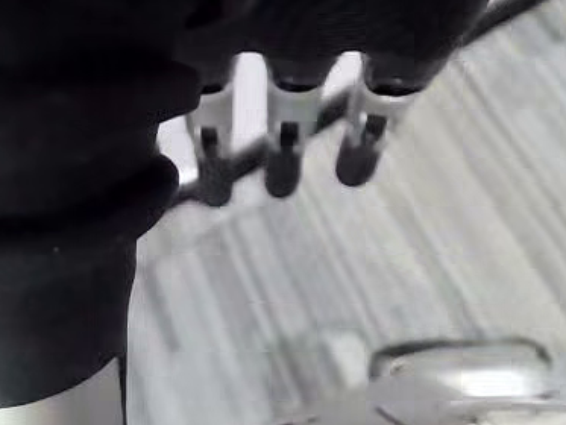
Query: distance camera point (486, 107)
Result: approximately 67.5 cm
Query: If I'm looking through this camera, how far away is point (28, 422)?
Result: approximately 6.3 cm
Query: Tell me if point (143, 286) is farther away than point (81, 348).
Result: yes
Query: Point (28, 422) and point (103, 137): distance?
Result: approximately 4.4 cm
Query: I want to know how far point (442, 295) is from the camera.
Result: approximately 60.0 cm
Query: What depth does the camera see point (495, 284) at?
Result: approximately 59.1 cm
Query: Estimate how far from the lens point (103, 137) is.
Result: approximately 5.2 cm
